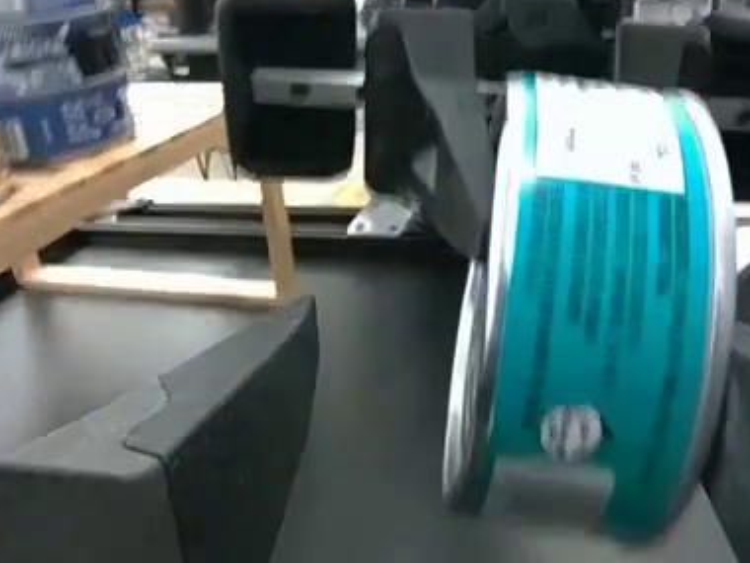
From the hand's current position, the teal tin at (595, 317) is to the right.
